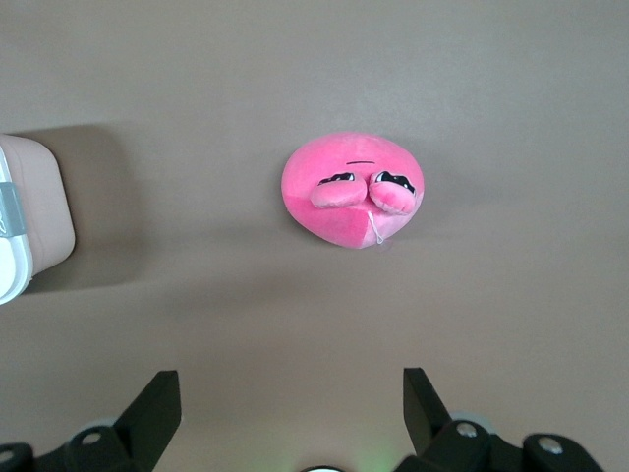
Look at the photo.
Operator: How far into the scene is the box at (44, 211), counting from the camera? Report lengths in metres.
Robot: 0.52 m.
Operator: How far from the camera would you say point (457, 363) is? Report lengths in metres.
Robot: 0.64 m.
Operator: Work out how far point (187, 174) is from the camera's viewpoint. Report lengths in metres.
Robot: 0.59 m.
Operator: So how far away from us is point (236, 20) in this picture? Report lengths in metres.
Robot: 0.54 m.
Operator: Distance of point (576, 251) from the lens? Report lengths in metres.
Robot: 0.59 m.
Operator: What's the length of the vector from the box at (44, 211) to point (412, 204)? Report lengths in metres.
Robot: 0.49 m.
Operator: Camera-to-point (412, 204) range? Report lengths in metres.
Robot: 0.41 m.
Operator: What's the distance from my viewpoint to point (477, 372)? Report lengths in metres.
Robot: 0.64 m.
